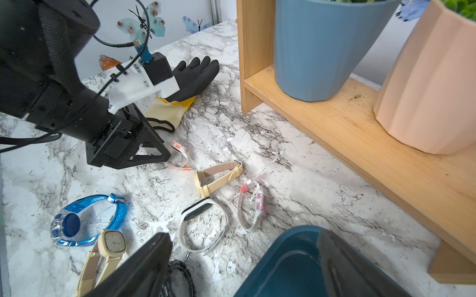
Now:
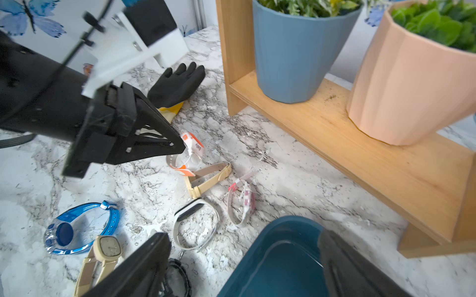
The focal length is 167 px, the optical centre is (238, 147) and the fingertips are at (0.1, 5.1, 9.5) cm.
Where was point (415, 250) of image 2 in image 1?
[449, 275]
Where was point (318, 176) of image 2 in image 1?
[336, 182]
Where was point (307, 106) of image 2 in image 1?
[329, 105]
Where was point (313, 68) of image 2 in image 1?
[339, 64]
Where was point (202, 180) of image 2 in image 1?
[212, 178]
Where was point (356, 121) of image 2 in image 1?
[385, 124]
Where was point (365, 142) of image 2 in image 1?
[395, 148]
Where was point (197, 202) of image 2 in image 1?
[205, 202]
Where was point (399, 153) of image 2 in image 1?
[436, 162]
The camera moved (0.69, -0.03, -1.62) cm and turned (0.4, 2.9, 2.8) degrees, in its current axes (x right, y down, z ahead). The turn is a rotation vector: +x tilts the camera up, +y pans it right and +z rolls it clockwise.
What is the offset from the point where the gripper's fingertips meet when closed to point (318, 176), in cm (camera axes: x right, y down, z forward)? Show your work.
Match in image 1: (336, 182)
Lens distortion: small
Corrected for the turn = (336, 182) rotated by (-0.4, -2.9, -2.8) degrees = (327, 178)
Disparity in x = 327 - 318 = 9 px, too small to triangulate
Depth by eye: about 29.0 cm
Right of the camera: about 13.9 cm
Down from the camera: about 4.7 cm
From the fingertips = (right, down, depth) - fingertips = (13.9, 4.7, 29.0) - (0.1, 5.1, 9.5) = (13.8, -0.4, 19.5) cm
Between the fingers? no
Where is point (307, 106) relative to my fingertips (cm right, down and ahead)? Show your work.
Match in image 1: (329, 105)
Lens distortion: small
Corrected for the turn = (329, 105) rotated by (-0.4, -2.9, -2.8) degrees = (316, 103)
Disparity in x = 316 - 307 = 9 px, too small to triangulate
Depth by eye: about 27.9 cm
Right of the camera: about 11.5 cm
Down from the camera: about -6.4 cm
From the fingertips = (right, down, depth) - fingertips = (11.5, -6.4, 27.9) - (0.1, 5.1, 9.5) = (11.4, -11.5, 18.4) cm
Between the fingers? no
